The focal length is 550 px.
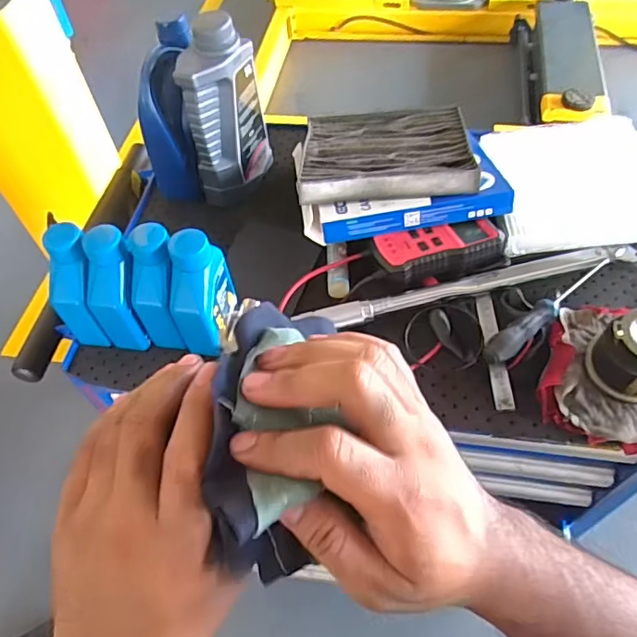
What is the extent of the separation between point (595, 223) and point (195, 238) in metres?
0.493

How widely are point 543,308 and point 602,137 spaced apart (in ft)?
1.012

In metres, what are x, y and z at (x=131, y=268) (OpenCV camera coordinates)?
(-0.197, -0.053, 0.572)

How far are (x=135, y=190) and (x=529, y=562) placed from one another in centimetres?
80.5

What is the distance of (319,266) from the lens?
679 mm

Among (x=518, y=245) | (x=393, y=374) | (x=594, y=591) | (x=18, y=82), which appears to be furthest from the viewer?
(x=18, y=82)

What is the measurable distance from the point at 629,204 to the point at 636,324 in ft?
0.795

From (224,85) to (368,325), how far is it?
34.2cm

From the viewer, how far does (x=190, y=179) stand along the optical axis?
0.754m

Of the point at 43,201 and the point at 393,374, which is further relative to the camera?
the point at 43,201

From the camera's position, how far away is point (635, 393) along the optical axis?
1.720 feet

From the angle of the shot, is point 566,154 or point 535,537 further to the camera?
point 566,154

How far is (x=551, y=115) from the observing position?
6.887ft

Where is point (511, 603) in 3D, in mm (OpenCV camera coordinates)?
(92, 135, 260)

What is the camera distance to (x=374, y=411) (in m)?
0.222

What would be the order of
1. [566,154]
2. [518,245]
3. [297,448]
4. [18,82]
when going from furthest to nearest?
[18,82] > [566,154] > [518,245] > [297,448]

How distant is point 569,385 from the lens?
0.547 m

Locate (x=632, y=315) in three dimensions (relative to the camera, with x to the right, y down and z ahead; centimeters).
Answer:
(29.3, -0.3, 50.8)

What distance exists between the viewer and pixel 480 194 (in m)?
0.638

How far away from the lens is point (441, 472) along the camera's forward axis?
0.790 feet

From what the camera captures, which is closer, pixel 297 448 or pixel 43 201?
pixel 297 448

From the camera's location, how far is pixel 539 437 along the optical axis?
552mm

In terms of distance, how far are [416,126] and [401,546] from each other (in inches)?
25.03
